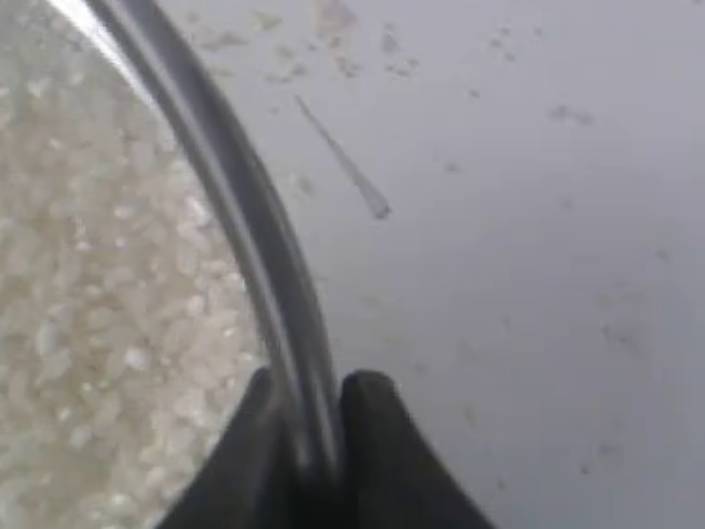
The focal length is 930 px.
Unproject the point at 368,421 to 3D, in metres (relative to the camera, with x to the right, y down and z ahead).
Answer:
(0.002, 0.019, 0.113)

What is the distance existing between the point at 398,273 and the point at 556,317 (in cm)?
4.1

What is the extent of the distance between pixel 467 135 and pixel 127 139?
0.111 meters

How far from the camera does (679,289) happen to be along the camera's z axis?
0.242 meters

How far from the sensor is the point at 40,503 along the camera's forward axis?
151 mm

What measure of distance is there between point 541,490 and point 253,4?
0.469ft

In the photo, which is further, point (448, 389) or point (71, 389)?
point (448, 389)

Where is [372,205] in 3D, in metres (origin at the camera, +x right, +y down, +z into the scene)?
(0.005, -0.015, 0.240)

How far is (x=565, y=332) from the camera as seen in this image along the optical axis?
24.0cm

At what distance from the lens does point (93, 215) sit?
0.503 feet

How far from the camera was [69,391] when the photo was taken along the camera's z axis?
0.499ft

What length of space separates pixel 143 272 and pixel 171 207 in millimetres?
12

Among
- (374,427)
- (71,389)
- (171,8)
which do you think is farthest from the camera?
(171,8)

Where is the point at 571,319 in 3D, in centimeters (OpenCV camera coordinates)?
(5.6, 1.4, 24.0)

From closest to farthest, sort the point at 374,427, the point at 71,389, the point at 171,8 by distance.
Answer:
1. the point at 374,427
2. the point at 71,389
3. the point at 171,8

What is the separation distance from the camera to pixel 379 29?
24.0cm

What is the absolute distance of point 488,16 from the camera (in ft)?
0.796

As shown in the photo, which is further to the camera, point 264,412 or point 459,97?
point 459,97

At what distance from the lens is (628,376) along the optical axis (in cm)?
24.1

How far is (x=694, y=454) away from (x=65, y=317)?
0.164 m

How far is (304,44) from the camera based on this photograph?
23.8cm

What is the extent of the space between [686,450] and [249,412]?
0.528ft

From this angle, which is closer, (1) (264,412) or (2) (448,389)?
(1) (264,412)
